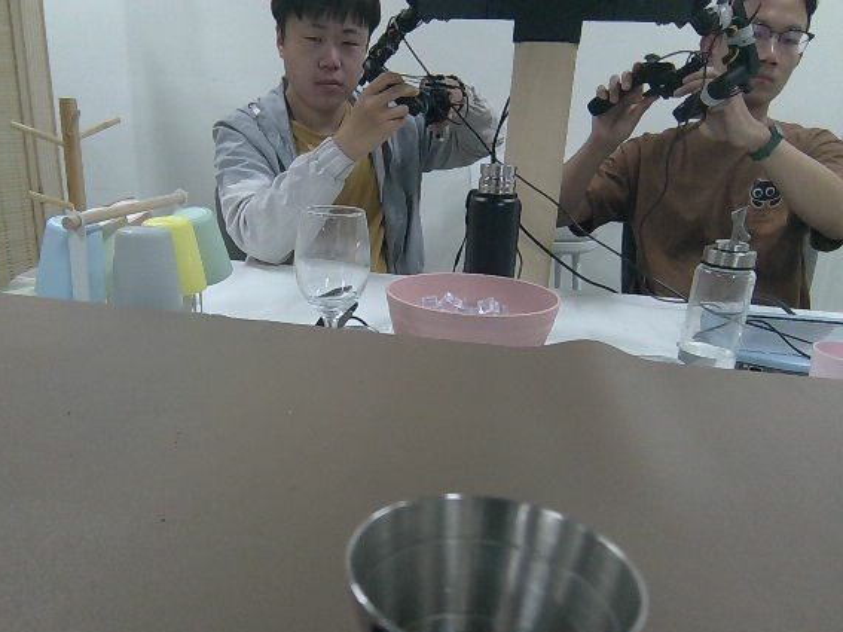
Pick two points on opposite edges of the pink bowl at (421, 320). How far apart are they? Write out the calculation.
Physical span: about 17.7 cm
Opposite edges: (387, 299), (554, 316)
Span in the image = sqrt((554 - 387)^2 + (316 - 299)^2) = 168 px
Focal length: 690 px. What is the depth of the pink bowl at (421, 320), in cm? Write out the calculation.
Distance from the camera = focal length * physical span / span in the image = 690 * 17.7 / 168 = 72.7 cm
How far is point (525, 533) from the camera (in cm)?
13.1
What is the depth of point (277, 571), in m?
0.29
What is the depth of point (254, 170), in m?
1.36
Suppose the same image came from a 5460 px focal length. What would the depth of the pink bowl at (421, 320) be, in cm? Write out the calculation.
Distance from the camera = focal length * physical span / span in the image = 5460 * 17.7 / 168 = 575.2 cm
